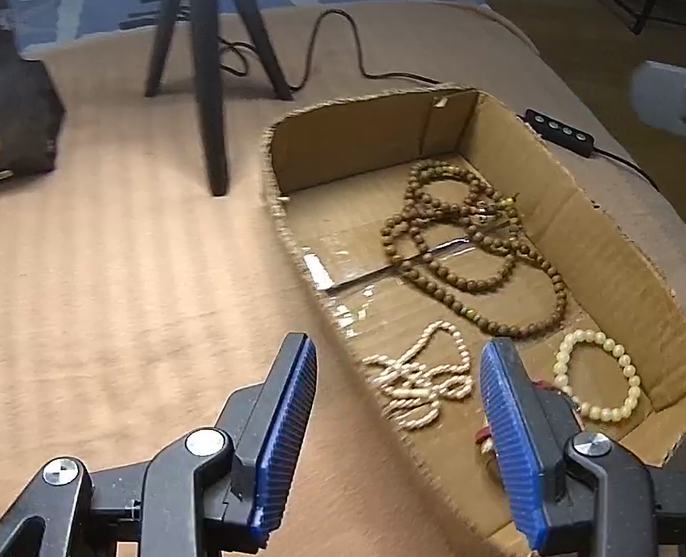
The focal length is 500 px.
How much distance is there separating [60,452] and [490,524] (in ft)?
0.730

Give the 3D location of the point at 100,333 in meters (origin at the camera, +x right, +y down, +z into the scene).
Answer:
(-0.139, 0.034, 0.260)

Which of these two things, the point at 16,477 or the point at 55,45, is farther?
the point at 55,45

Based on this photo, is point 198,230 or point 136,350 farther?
point 198,230

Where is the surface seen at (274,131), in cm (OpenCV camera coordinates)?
(-4.1, -8.4, 27.7)

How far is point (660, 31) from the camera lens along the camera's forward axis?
4.763 feet

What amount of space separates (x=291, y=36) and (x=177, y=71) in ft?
0.401

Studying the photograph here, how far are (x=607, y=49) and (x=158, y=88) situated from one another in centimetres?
143.3

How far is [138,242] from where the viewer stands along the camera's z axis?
0.298 m

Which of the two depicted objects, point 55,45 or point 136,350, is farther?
point 55,45

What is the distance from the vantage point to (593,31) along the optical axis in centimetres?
132.9

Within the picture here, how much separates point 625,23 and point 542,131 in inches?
61.17

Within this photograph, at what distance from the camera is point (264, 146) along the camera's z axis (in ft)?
0.865

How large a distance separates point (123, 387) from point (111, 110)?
24.0 cm

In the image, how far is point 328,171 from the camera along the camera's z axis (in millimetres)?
326

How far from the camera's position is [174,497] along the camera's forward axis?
0.070 m

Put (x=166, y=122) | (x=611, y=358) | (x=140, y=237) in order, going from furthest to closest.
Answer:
(x=166, y=122)
(x=140, y=237)
(x=611, y=358)

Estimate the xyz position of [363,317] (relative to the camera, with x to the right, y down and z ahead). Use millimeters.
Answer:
(12, 22, 282)

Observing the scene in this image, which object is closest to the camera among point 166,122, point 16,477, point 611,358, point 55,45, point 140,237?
point 16,477

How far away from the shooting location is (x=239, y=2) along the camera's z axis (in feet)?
0.978

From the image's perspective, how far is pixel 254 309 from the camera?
0.283m

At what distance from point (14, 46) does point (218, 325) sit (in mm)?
221

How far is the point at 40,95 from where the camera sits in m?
0.291
